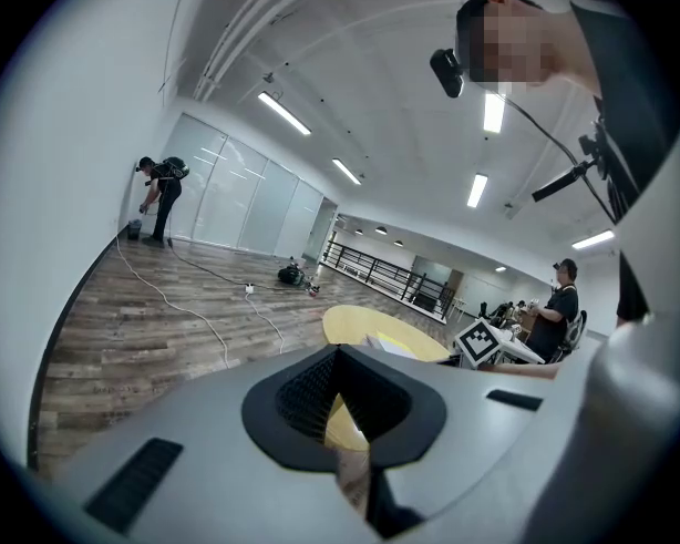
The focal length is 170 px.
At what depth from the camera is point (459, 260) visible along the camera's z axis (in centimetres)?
635.4

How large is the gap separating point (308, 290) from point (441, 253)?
247.73 inches

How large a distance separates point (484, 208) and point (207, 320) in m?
6.16

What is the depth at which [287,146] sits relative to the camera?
366.1 centimetres

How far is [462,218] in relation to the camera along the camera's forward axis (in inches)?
160.67

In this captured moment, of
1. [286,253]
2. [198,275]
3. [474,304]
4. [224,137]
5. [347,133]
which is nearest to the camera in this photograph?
[198,275]

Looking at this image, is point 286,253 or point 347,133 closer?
point 347,133

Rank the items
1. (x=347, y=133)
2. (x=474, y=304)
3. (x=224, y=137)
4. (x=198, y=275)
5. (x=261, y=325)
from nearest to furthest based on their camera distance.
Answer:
(x=261, y=325)
(x=198, y=275)
(x=224, y=137)
(x=347, y=133)
(x=474, y=304)

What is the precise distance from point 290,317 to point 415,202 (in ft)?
16.22

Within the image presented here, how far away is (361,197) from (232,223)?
14.335ft

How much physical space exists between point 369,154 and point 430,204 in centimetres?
234.6

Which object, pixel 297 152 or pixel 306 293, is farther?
pixel 297 152

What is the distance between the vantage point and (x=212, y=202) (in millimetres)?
2947

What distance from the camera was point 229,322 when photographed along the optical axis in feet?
4.36

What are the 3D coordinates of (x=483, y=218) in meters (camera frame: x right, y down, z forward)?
(4.015, -1.456, 3.747)

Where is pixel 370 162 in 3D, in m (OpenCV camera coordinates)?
(0.950, -3.375, 4.563)

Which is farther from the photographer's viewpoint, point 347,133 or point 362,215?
point 362,215

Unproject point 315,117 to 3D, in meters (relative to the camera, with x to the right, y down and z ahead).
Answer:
(-0.572, -3.617, 3.061)

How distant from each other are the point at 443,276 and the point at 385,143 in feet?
19.39

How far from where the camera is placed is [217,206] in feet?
10.12

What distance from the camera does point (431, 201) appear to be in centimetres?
451.2

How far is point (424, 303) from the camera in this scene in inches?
206.26

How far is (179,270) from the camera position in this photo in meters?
1.67
